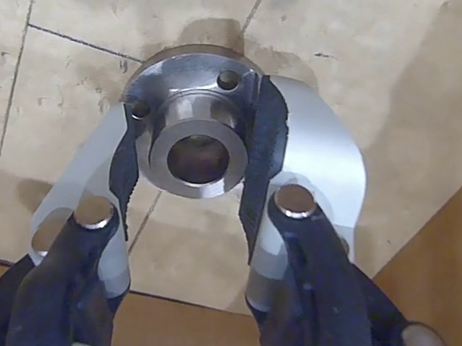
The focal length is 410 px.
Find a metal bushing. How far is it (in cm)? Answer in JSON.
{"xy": [192, 96], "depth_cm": 12.1}
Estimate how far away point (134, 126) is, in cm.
12.2
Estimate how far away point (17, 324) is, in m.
0.068
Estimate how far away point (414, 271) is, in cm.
16.9
